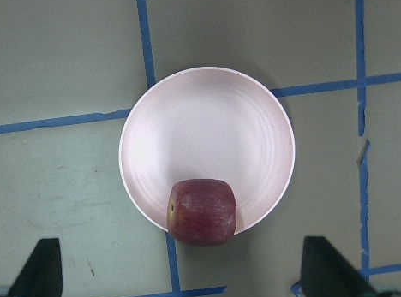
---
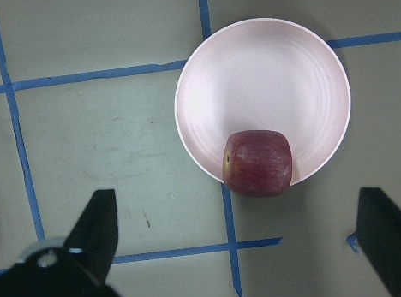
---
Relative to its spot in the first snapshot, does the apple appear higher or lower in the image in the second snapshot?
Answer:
Higher.
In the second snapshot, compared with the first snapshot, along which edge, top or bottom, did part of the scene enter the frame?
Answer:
Bottom.
